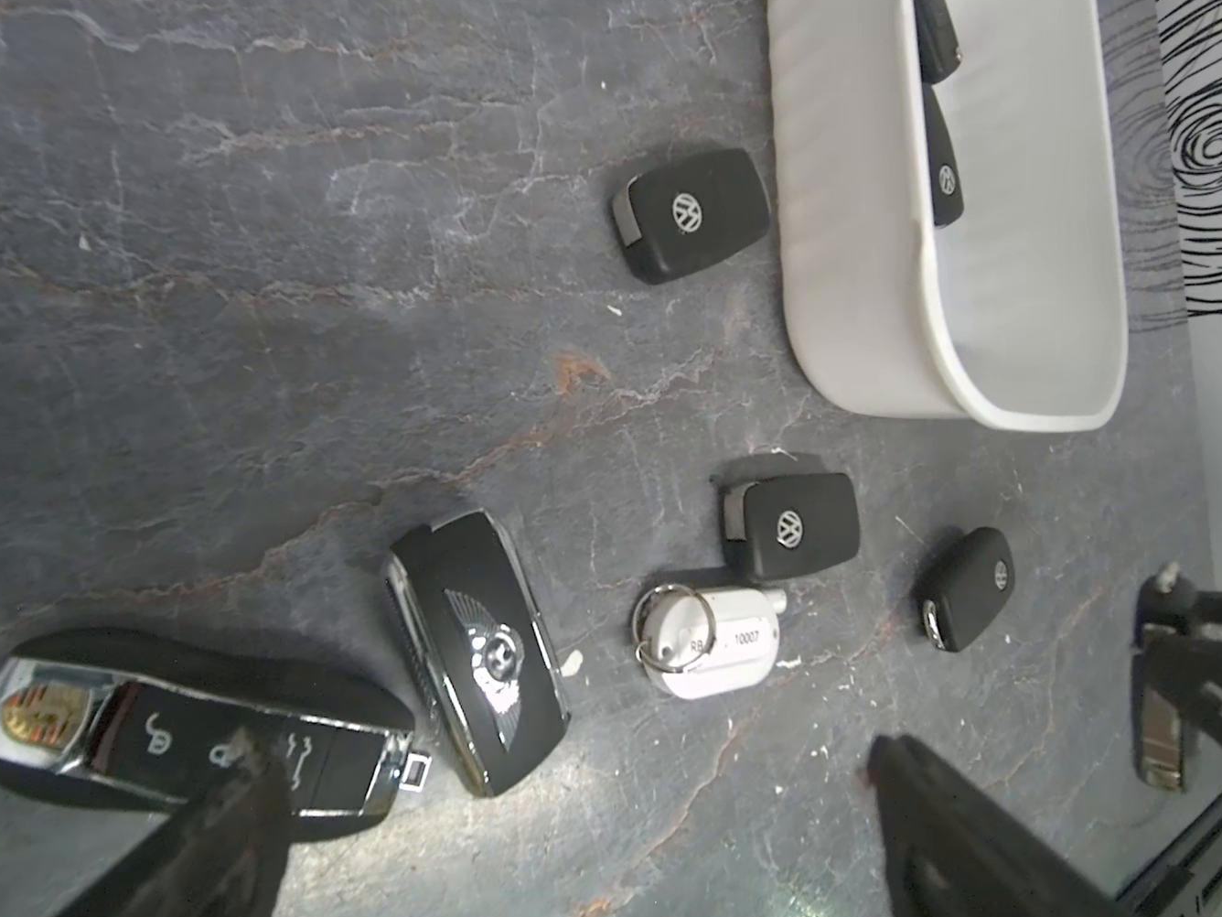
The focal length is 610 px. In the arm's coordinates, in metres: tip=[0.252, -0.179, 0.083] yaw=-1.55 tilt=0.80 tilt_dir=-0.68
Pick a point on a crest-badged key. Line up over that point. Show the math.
Crest-badged key: pixel (183, 718)
Where the gripper would land: (442, 672)
Gap right in the picture ≈ -0.051 m
Gap up in the picture ≈ -0.001 m
Picture right, in the arm's axes = (cos(yaw), sin(yaw)) = (cos(-1.55), sin(-1.55)) = (0.021, -1.000)
Picture up, in the arm's axes = (-sin(yaw), cos(yaw)) = (1.000, 0.021)
Move = gap right × picture right + gap up × picture up = -0.051 × (0.021, -1.000) + (-0.001) × (1.000, 0.021) = (-0.002, 0.051) m
Goal = tip + move = (0.252, -0.179) + (-0.002, 0.051) = (0.250, -0.128) m
Length of the move = √((-0.002)² + 0.051²) = 0.051 m
Lined up to begin with (within 0.02 m)? 0.051 ≥ 0.02, so no
